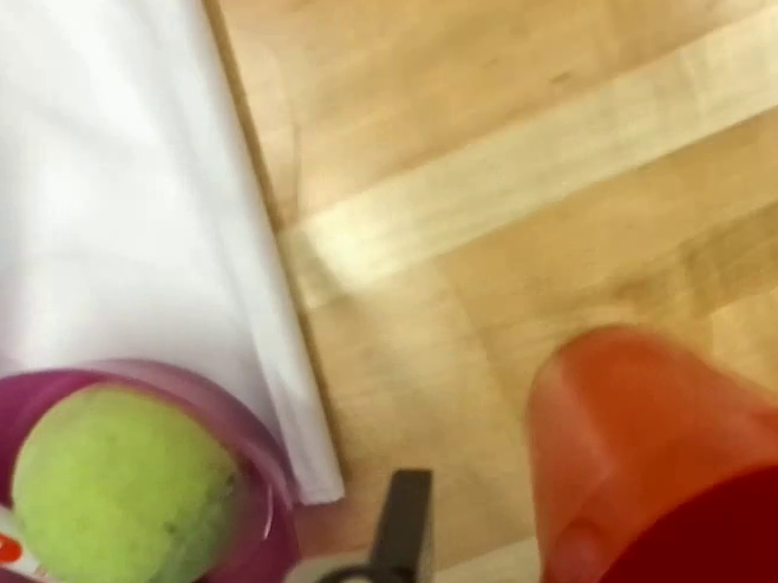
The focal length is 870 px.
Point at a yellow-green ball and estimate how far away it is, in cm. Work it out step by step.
Pixel: (130, 486)
Edge pixels: (31, 430), (216, 562)
Size in the image = √((216 - 31)² + (562 - 430)²) = 227 px
Physical size ≈ 6.0 cm
Distance from the camera = focal length · physical size / size in the image = 870 · 6.0 / 227 = 23.0 cm
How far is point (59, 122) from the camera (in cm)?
25.7
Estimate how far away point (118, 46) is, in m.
0.250
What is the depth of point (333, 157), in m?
0.262
